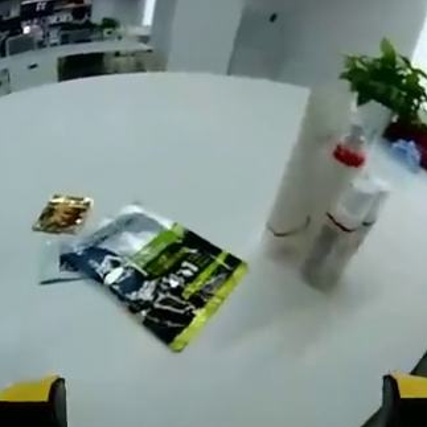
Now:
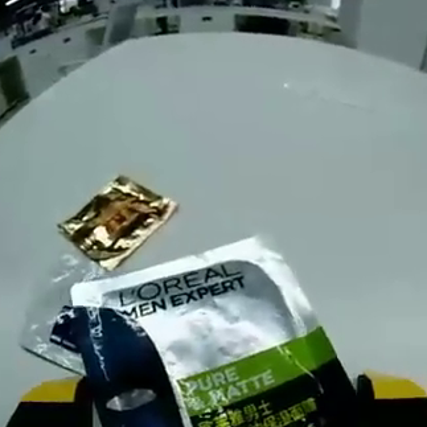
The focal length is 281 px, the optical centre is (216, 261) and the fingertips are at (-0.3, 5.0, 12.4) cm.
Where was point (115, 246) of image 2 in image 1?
[71, 225]
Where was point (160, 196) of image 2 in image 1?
[82, 198]
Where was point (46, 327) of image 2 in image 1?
[56, 267]
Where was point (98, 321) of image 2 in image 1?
[83, 254]
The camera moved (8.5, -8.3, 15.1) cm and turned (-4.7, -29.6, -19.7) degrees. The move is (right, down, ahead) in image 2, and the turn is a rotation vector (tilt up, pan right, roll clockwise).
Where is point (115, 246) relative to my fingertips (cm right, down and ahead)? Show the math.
In image 1: (71, 225)
Lens distortion: too large to triangulate
Depth ≈ 16.6 cm
Right of the camera ≈ -6.3 cm
Down from the camera ≈ -0.9 cm
Offset = (right, down, depth) - fingertips = (-6.3, -0.9, 16.6) - (-0.3, 5.0, 12.4) = (-6.0, -5.9, 4.2) cm
If I closed now, would that point be between the fingertips? no
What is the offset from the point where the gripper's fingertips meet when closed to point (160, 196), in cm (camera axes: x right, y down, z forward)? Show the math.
In image 1: (82, 198)
Lens distortion: too large to triangulate
Depth ≈ 19.2 cm
Right of the camera ≈ -4.0 cm
Down from the camera ≈ -4.6 cm
Offset = (right, down, depth) - fingertips = (-4.0, -4.6, 19.2) - (-0.3, 5.0, 12.4) = (-3.7, -9.6, 6.8) cm
If I closed now, would that point be between the fingertips? no
